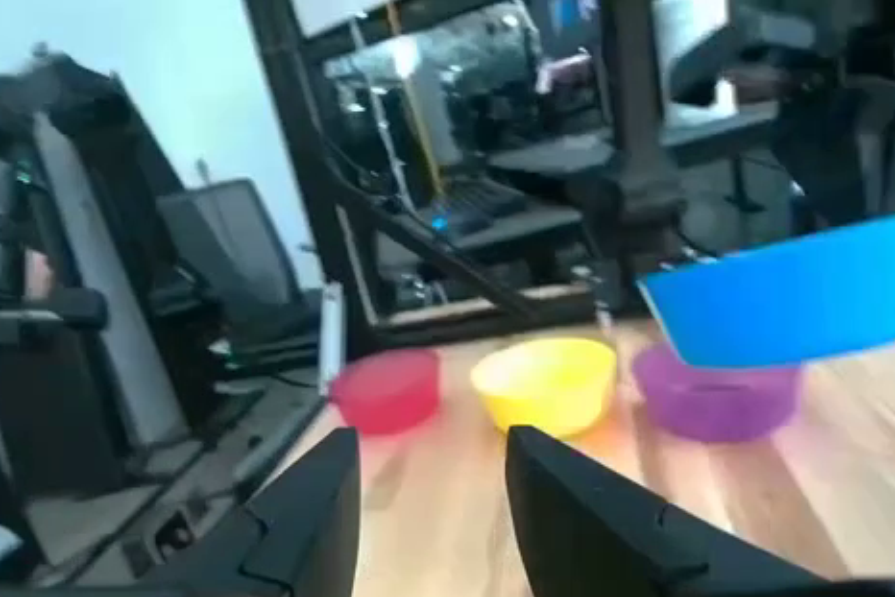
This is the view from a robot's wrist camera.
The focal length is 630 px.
[request] how far do I still have to push forward to be even with the purple bowl at column 709, row 405
Report lengths in cm. Leave out the unit.
[reply] 29.7
[request] how far do I still have to push forward to be even with the blue bowl at column 817, row 296
Report lengths in cm. Leave out the unit.
[reply] 12.8
[request] Can you see if the purple bowl at column 709, row 405 is left of the fingertips? Return a boolean.
[reply] False
